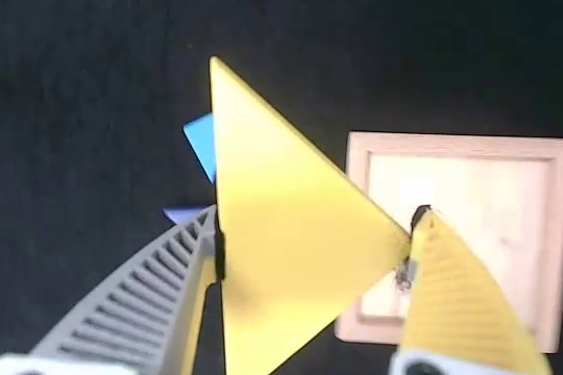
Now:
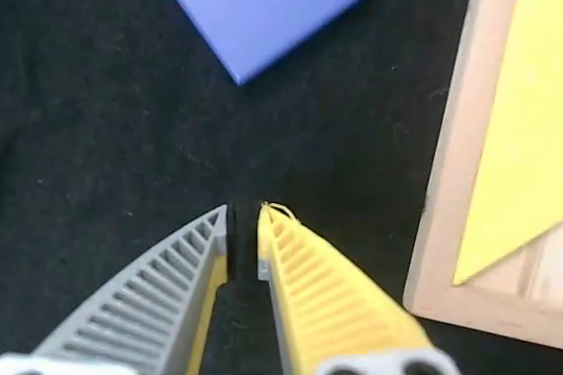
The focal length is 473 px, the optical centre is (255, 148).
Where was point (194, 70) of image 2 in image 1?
hidden
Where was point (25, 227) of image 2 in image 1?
hidden
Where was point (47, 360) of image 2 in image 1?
on the gripper
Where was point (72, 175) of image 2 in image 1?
hidden
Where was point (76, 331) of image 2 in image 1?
on the gripper
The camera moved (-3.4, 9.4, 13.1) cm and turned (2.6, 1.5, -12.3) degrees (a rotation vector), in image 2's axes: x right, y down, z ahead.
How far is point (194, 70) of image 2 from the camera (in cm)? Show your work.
Same point in image 1: hidden, so can't triangulate
Depth ≈ 13.9 cm
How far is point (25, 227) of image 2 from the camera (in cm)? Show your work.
Same point in image 1: hidden, so can't triangulate
Depth ≈ 14.2 cm
